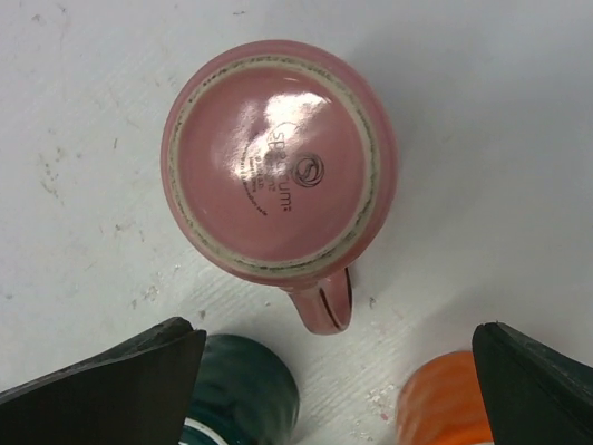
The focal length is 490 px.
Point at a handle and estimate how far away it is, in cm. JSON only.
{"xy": [322, 301], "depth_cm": 22.7}
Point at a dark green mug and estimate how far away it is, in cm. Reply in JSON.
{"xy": [244, 404], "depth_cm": 24.5}
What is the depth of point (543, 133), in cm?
26.4
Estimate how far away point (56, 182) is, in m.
0.296
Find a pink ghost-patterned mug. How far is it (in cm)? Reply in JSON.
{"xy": [280, 145], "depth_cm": 15.4}
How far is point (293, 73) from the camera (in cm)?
14.9
